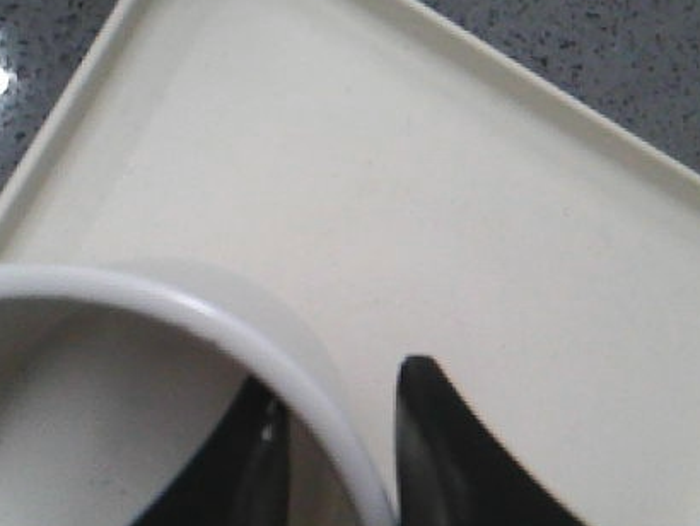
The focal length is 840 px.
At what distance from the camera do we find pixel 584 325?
9.76 inches

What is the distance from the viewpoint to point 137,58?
0.212 meters

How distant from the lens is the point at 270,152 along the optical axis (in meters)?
0.222

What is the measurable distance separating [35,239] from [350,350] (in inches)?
3.30

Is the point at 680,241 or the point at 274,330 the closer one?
the point at 274,330

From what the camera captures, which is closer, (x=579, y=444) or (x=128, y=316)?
(x=128, y=316)

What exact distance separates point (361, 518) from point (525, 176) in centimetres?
16.5

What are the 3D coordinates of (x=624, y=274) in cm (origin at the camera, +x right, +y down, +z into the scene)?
(8.2, 0.3, 25.4)

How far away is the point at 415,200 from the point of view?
235 millimetres

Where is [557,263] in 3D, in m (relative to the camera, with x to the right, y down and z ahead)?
(0.060, 0.000, 0.247)

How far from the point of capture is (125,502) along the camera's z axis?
0.624ft

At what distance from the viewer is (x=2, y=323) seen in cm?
15.5

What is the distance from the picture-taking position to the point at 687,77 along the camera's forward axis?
0.897 feet

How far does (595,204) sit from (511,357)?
0.179ft

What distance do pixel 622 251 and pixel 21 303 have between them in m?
0.172

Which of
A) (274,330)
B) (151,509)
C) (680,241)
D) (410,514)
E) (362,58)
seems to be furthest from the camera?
(680,241)

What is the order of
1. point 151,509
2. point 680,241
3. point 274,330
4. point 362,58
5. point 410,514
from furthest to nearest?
point 680,241
point 362,58
point 274,330
point 410,514
point 151,509

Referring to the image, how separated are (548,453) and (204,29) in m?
0.149

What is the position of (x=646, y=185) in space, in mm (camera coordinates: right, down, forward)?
(90, -24, 257)

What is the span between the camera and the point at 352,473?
9.8 centimetres

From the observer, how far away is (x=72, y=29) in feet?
0.690

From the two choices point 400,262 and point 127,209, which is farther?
point 400,262

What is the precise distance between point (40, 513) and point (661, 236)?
18.9 cm
